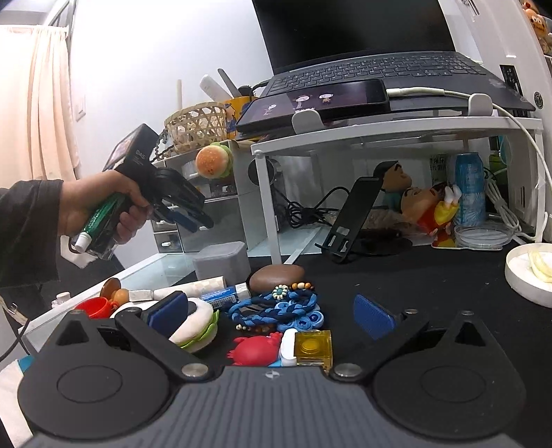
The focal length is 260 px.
Input: What's the camera's distance to the spot at pixel 428,330?
Output: 0.076 m
Input: How far does the camera sit from the spot at pixel 321,43?
Output: 0.379 m
Input: how far is it the spot at pixel 76,368 to the spot at pixel 321,43
Output: 0.511 m
Input: For my depth test, please say which of the spot at pixel 76,168 and the spot at pixel 309,135 is the farther object.
Output: the spot at pixel 76,168
